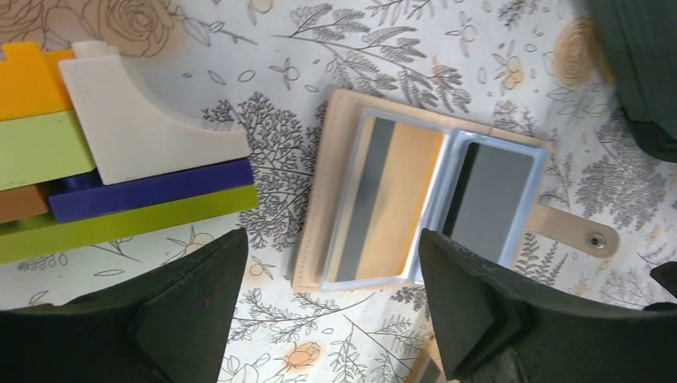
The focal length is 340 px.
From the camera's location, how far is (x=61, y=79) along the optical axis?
0.333ft

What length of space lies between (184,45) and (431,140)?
4.80 inches

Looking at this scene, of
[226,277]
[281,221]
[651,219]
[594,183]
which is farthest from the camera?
[651,219]

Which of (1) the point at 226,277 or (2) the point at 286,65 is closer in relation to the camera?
(1) the point at 226,277

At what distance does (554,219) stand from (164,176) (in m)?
0.227

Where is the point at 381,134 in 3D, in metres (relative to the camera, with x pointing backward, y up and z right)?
(-0.171, 0.030, 0.020)

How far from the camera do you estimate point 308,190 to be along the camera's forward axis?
0.565 feet

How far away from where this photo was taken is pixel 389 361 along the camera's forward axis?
232 millimetres

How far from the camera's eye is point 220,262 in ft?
0.352

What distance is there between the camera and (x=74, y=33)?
4.74 inches

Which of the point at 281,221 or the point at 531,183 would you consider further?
the point at 531,183

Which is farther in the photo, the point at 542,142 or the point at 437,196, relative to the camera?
the point at 542,142

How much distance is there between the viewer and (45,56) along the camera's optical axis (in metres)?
0.098

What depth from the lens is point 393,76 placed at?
0.170 metres

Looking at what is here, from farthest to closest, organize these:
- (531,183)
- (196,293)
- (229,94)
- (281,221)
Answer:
(531,183) > (281,221) > (229,94) > (196,293)

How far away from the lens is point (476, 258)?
4.22 inches

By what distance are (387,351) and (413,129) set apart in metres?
0.148

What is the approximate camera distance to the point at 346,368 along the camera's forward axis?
0.219m

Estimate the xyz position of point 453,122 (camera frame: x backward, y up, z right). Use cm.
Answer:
(-18.7, 4.0, 6.2)

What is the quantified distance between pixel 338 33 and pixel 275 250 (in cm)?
10.8

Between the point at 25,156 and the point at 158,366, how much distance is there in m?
0.079

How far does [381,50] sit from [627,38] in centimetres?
14.3

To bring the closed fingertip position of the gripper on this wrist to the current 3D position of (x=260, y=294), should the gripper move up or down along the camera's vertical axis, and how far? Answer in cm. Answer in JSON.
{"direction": "down", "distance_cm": 3.4}

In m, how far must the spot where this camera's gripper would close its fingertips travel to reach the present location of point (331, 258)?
0.036

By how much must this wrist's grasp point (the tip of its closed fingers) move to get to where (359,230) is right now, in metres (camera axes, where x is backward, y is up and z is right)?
(-0.032, 0.000, 0.012)

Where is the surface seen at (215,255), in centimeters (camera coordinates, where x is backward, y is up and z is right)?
(-10.6, -1.9, -3.9)

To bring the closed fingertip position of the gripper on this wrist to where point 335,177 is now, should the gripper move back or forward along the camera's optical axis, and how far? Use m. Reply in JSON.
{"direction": "forward", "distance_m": 0.025}
